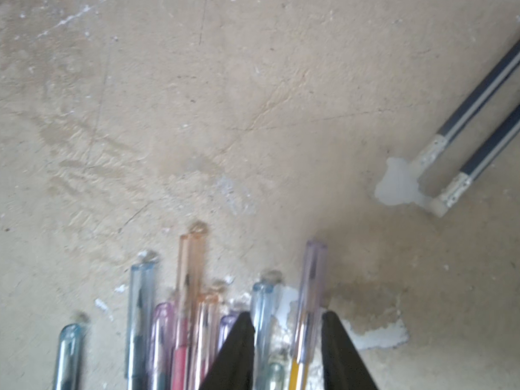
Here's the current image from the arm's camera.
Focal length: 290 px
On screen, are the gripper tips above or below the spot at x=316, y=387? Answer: above
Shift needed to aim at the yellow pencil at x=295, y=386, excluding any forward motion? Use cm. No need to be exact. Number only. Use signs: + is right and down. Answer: (0, 5)
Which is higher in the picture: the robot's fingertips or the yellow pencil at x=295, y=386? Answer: the robot's fingertips
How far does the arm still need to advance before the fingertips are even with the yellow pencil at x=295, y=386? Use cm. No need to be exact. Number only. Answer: 1
